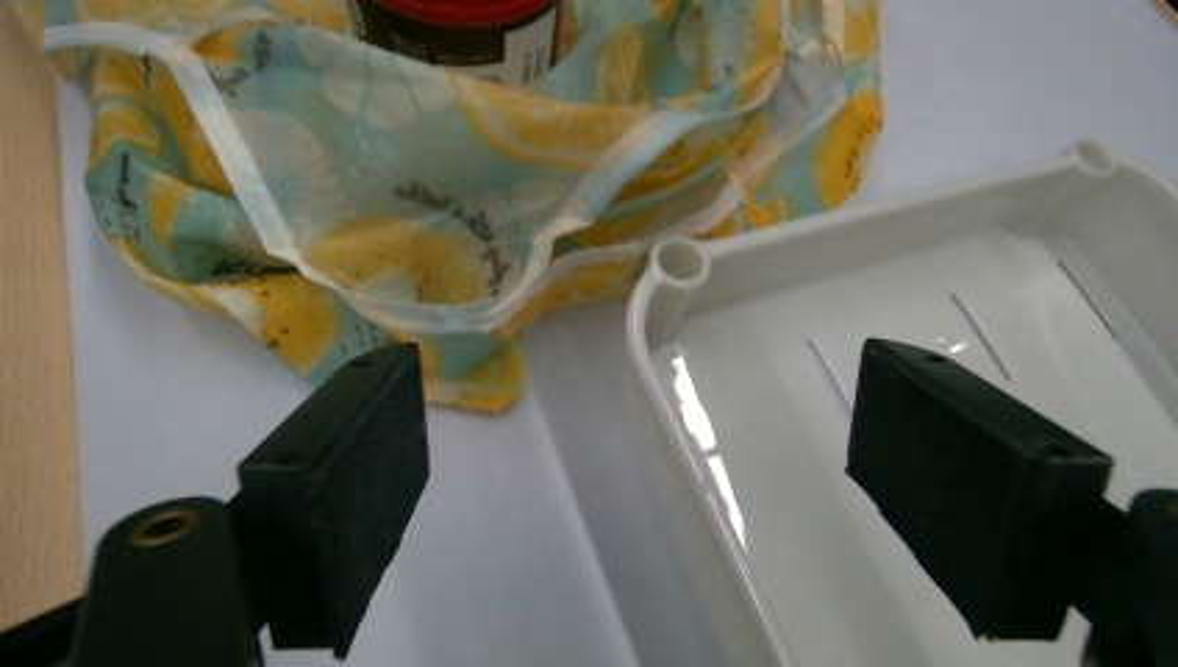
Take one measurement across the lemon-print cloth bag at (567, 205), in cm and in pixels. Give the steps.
True span ≈ 21.4 cm
Opposite edges: (93, 205), (829, 205)
Span in pixels = 829 − 93 = 736 px
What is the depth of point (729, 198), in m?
0.182
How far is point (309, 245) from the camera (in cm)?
14.5
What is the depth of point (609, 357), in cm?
18.6
